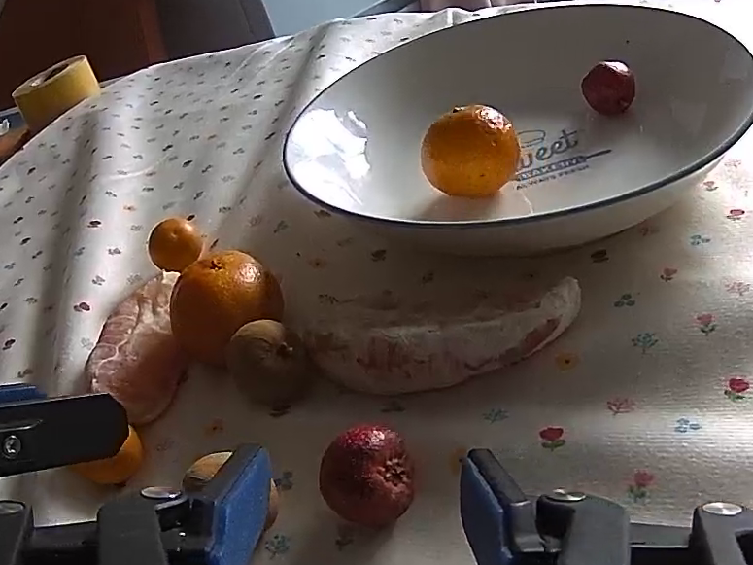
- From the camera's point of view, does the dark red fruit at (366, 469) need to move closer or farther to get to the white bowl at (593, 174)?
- Farther.
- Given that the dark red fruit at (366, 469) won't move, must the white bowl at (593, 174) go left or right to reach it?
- Left.
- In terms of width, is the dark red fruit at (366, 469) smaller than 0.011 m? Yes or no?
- No.
